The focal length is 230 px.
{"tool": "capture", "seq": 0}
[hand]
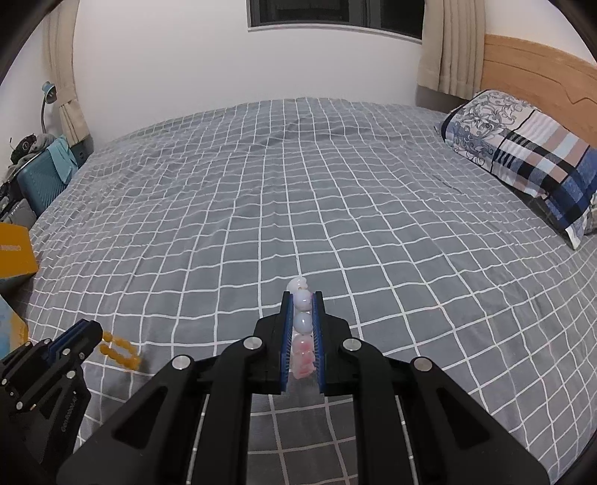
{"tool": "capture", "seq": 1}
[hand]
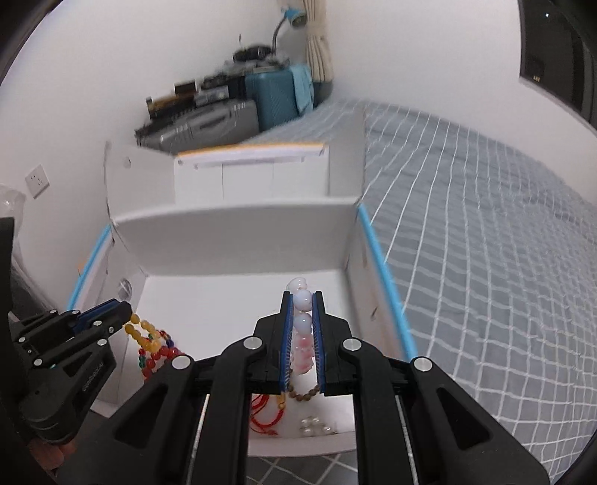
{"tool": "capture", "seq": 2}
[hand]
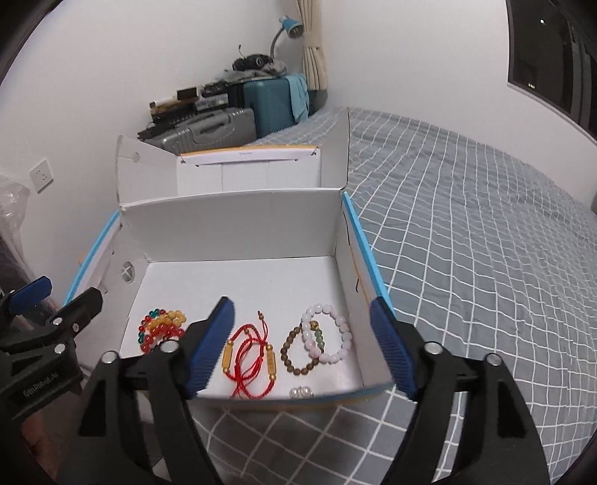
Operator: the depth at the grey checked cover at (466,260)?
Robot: 0.351 metres
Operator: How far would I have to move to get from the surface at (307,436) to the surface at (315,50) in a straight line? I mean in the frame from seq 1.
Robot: 1.295 metres
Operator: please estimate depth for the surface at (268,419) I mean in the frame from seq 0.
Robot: 0.147 metres
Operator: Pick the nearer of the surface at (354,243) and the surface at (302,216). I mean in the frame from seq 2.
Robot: the surface at (354,243)
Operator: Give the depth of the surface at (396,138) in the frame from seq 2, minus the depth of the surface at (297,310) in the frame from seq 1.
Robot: 0.708 metres
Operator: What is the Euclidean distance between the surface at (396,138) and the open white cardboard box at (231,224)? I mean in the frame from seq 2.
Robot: 0.811 metres
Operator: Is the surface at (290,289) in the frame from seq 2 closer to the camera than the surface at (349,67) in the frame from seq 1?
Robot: yes
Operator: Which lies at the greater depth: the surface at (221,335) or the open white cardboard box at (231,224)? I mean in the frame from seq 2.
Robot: the open white cardboard box at (231,224)
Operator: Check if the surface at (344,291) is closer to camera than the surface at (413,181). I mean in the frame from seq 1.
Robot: yes
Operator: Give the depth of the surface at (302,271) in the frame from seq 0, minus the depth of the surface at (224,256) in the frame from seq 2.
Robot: -0.078 metres
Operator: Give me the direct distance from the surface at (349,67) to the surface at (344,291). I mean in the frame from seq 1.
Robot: 1.152 metres
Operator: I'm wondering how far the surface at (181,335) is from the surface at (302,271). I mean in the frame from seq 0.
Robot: 0.155 metres
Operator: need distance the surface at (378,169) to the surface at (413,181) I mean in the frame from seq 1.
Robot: 0.105 metres
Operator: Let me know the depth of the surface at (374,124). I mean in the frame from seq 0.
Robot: 0.711 metres
